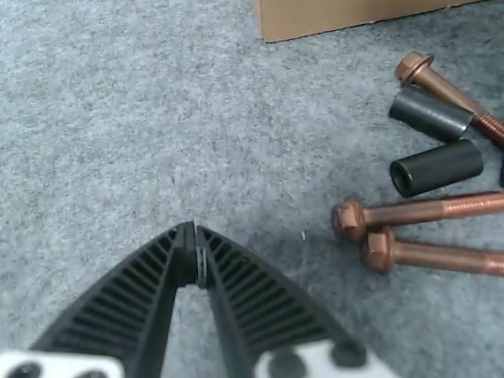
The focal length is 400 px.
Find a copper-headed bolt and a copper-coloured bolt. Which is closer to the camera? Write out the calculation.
Copper-headed bolt: pixel (414, 70), depth ≈ 20.6 cm
Copper-coloured bolt: pixel (354, 219), depth ≈ 16.7 cm
Depths: 16.7 < 20.6
Closer: copper-coloured bolt
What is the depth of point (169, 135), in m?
0.222
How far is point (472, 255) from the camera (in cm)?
16.0
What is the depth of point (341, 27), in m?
0.244
